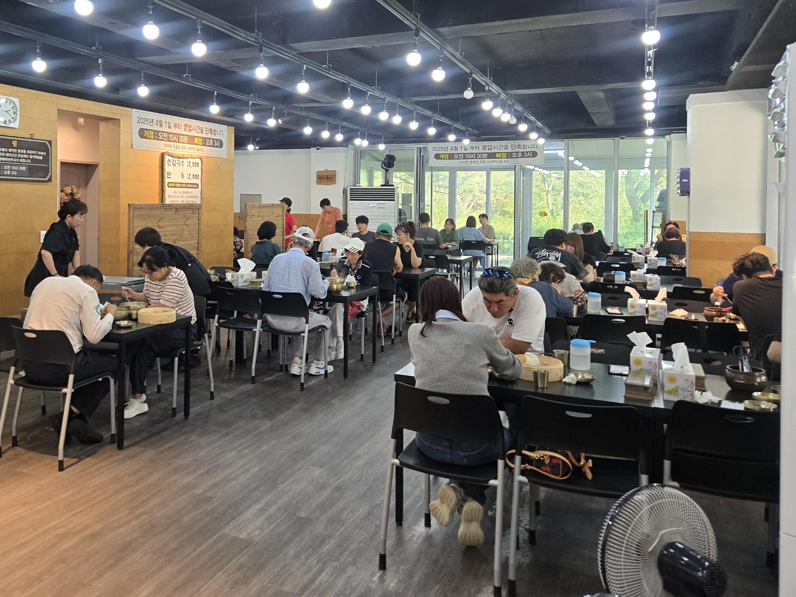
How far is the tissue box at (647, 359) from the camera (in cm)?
266.0
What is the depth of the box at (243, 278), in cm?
537.3
